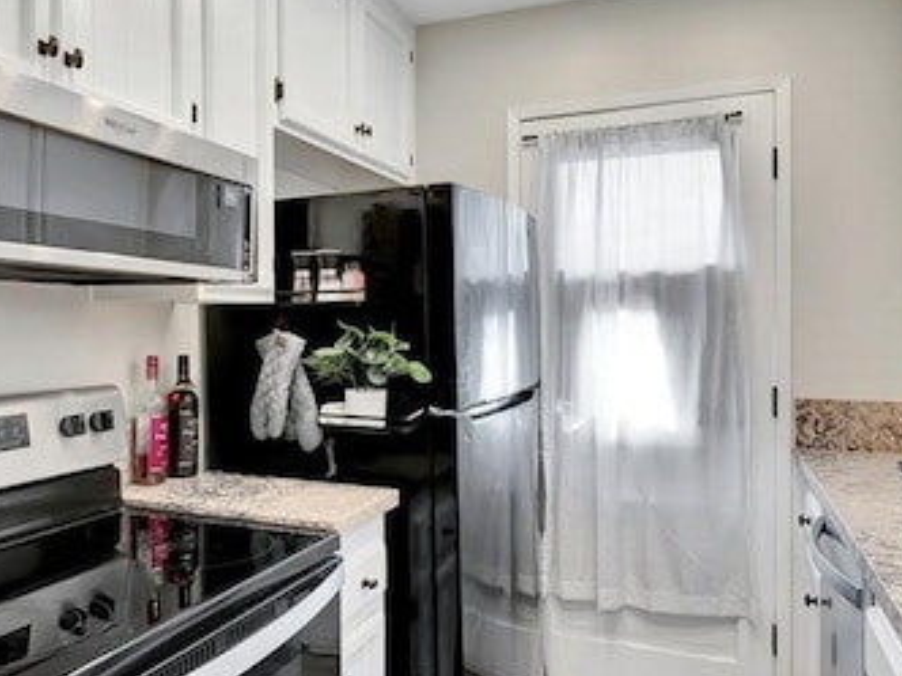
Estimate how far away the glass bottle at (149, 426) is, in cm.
195.0
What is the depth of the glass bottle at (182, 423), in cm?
202.5
